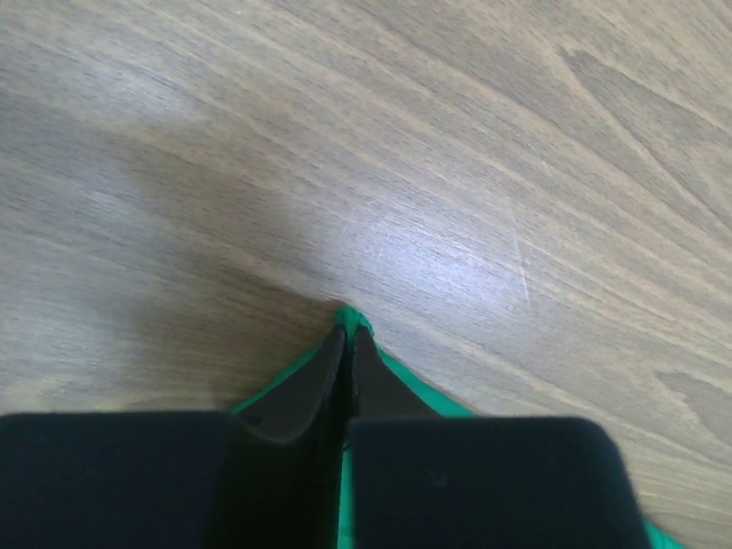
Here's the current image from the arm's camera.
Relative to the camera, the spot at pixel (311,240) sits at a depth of 14.4 centimetres.
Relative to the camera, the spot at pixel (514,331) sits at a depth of 18.0 centimetres.
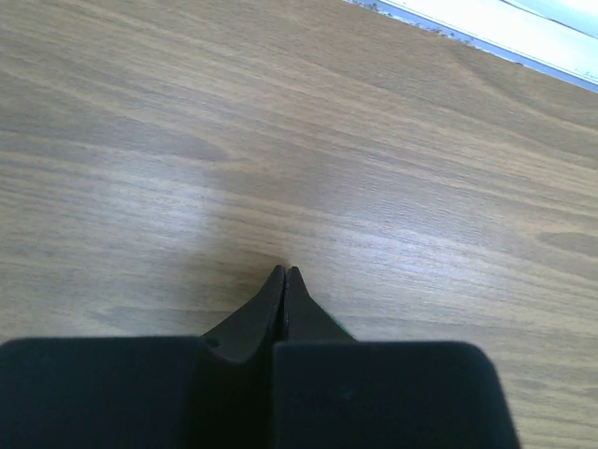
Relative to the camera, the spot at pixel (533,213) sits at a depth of 16.8 centimetres.
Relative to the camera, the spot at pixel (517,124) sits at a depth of 16.2 centimetres.
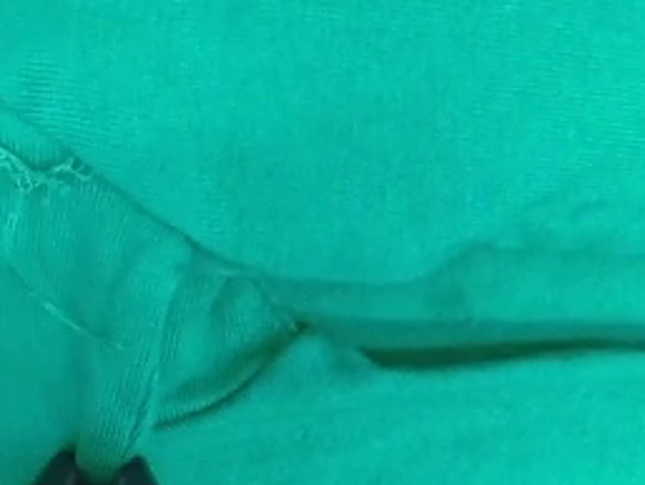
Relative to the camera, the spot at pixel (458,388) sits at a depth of 15.5 centimetres.
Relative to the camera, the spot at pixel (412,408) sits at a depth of 15.4 centimetres.
